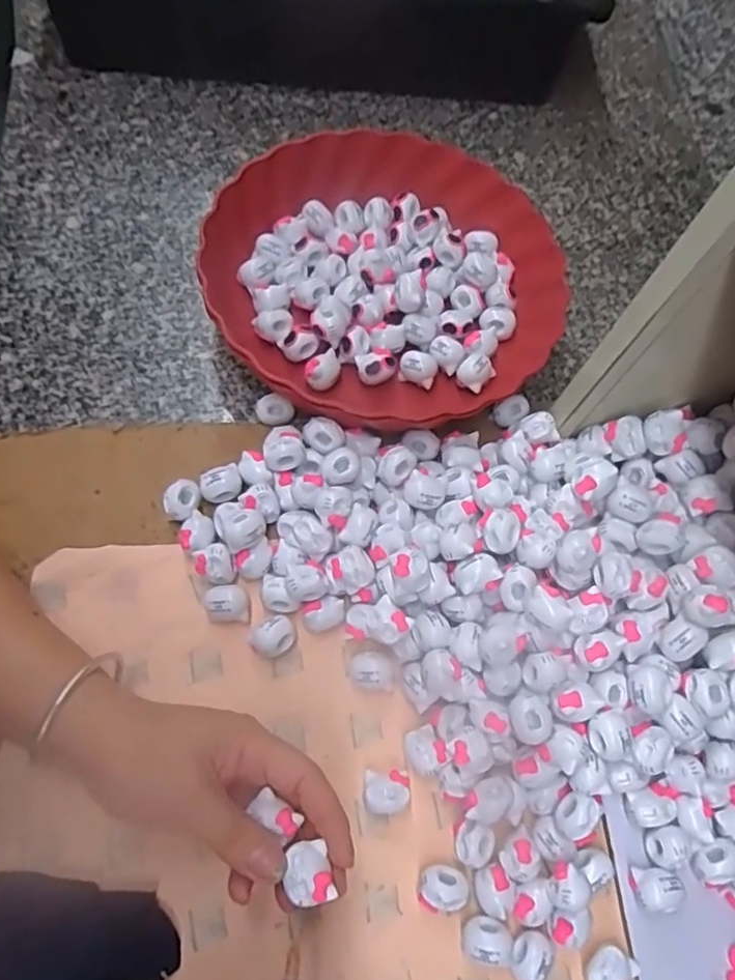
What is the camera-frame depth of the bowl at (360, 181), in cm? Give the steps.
Edge pixels: (196, 274), (567, 274)
True span across the line of sight ~ 25.8 cm
Apparent span = 567 - 196 = 371 px
Focal length ~ 640 px
Depth = focal length * true span / apparent span = 640 * 25.8 / 371 = 44.5 cm
